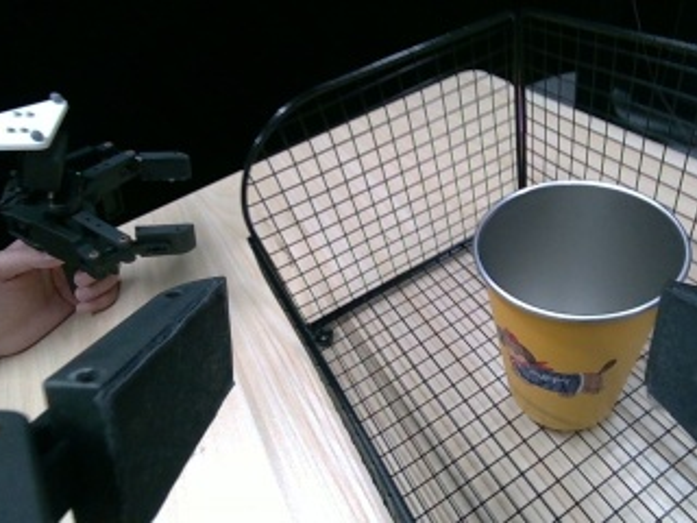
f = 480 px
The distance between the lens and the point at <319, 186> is 19.8 inches.
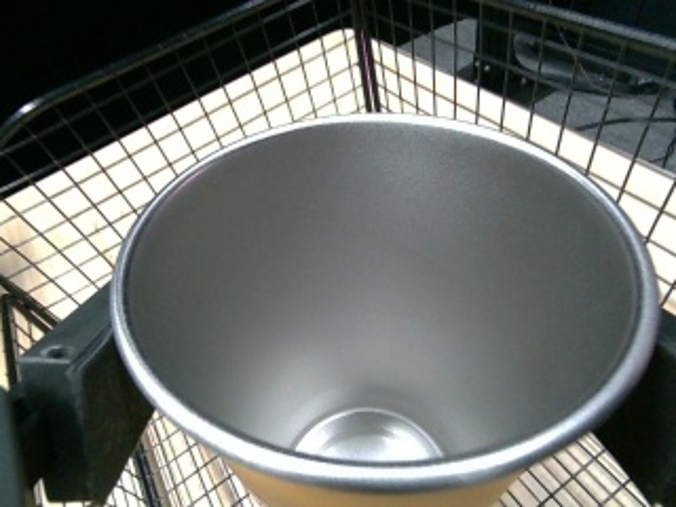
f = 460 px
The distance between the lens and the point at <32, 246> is 14.6 inches.
